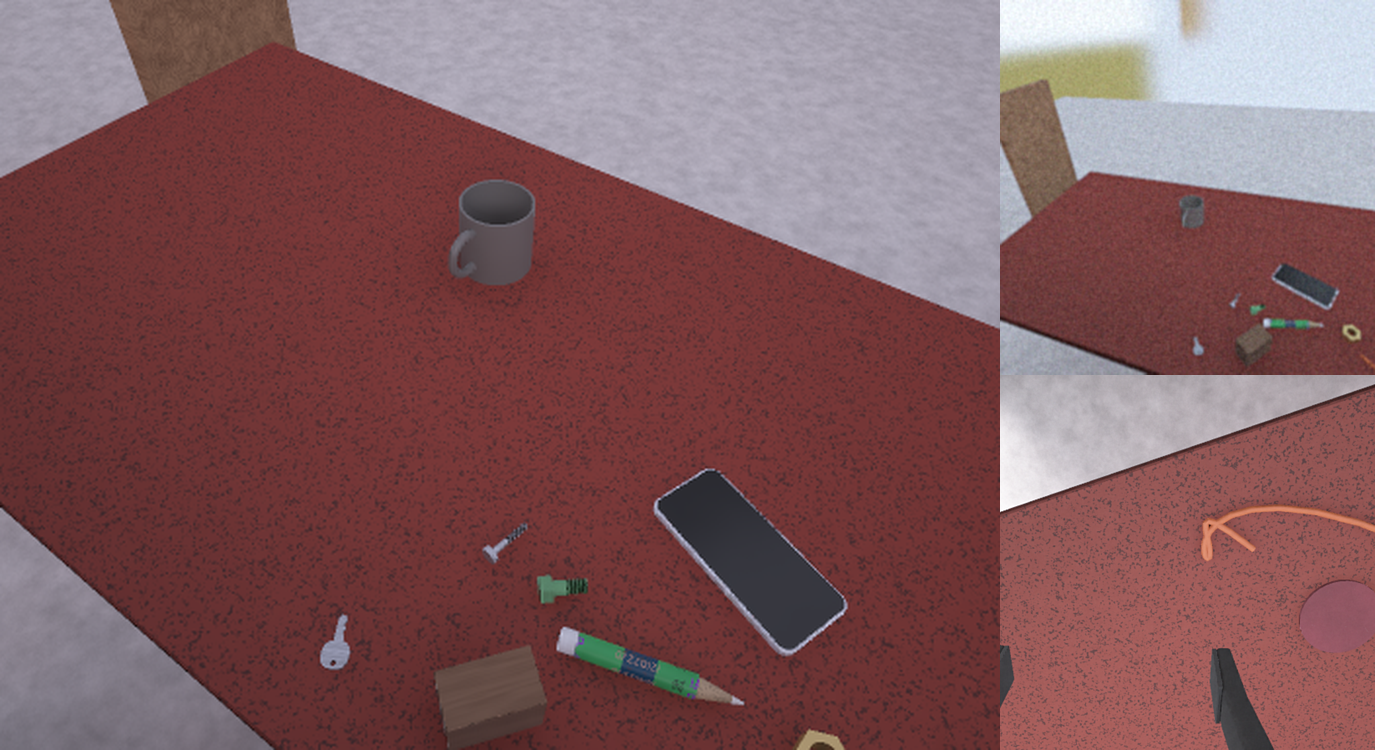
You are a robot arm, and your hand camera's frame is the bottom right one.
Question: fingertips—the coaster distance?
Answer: 381 millimetres

